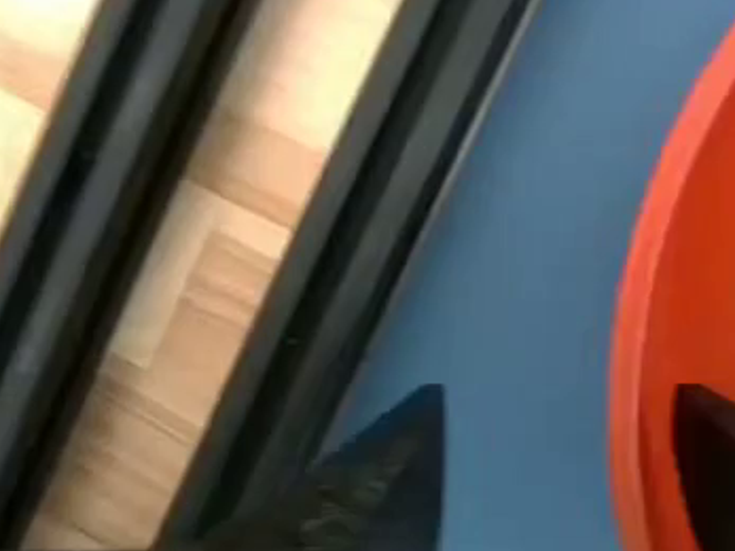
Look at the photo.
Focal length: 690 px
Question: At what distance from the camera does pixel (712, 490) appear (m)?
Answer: 0.082

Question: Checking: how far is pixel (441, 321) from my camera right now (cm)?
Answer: 15.7

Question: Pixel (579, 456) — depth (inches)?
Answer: 6.0

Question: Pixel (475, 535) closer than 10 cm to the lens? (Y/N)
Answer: N.

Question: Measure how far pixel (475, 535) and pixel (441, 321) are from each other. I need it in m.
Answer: 0.053

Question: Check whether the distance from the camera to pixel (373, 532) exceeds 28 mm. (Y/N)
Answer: Y.

